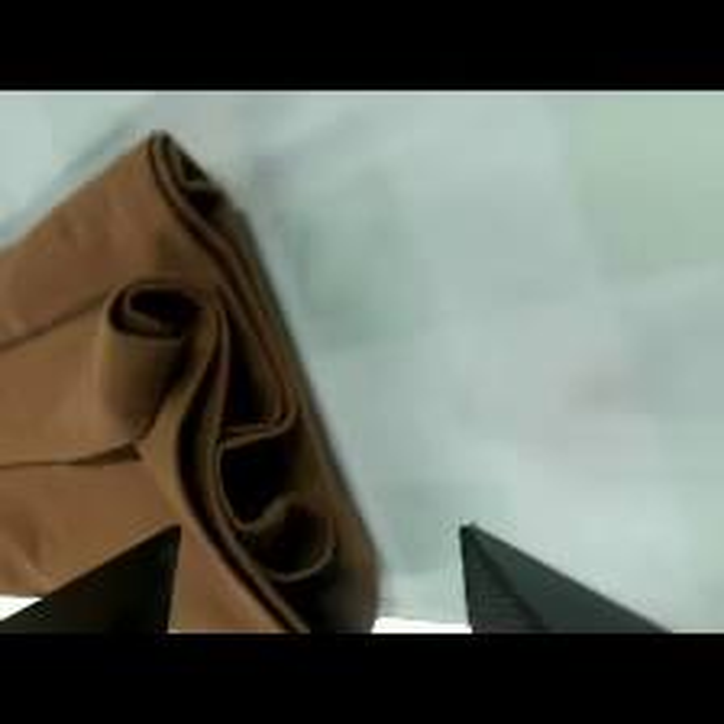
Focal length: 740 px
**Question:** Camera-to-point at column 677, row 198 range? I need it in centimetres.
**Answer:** Around 14.2 cm.

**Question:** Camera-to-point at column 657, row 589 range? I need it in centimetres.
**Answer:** Around 17.6 cm.

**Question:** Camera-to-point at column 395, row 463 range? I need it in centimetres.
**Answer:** Around 21.4 cm.

